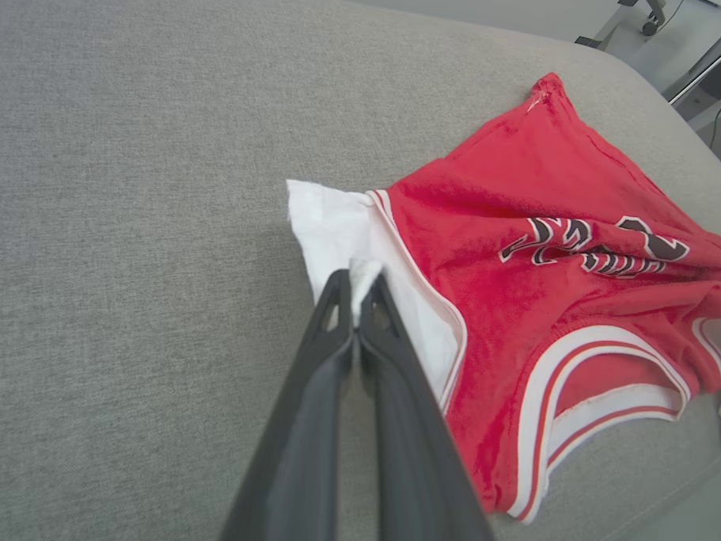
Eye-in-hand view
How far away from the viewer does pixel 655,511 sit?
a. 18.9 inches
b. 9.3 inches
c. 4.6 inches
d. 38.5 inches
b
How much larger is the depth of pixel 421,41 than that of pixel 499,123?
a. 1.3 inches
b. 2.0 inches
b
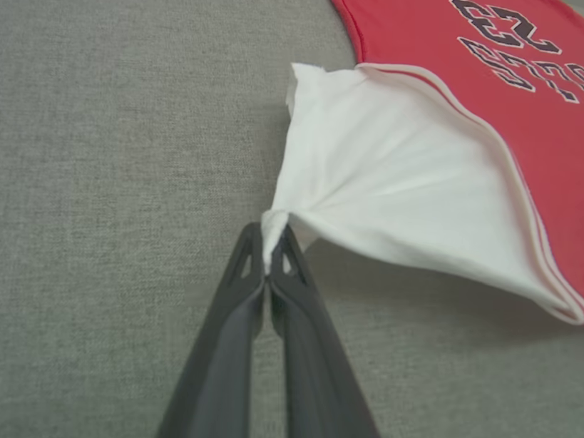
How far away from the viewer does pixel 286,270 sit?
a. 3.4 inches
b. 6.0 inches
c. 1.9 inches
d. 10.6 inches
a
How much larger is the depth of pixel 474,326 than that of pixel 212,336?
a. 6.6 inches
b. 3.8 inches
b
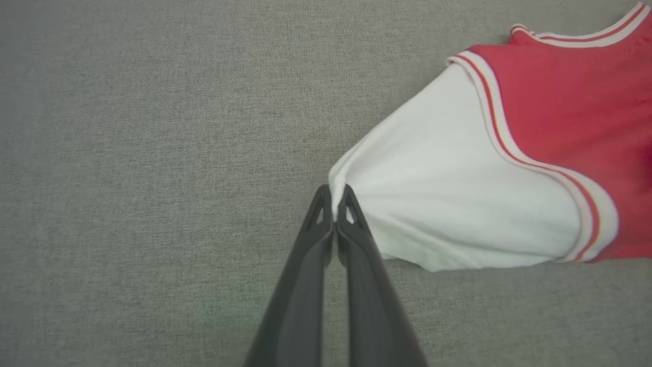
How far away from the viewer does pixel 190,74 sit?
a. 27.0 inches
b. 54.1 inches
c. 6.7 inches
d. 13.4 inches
c
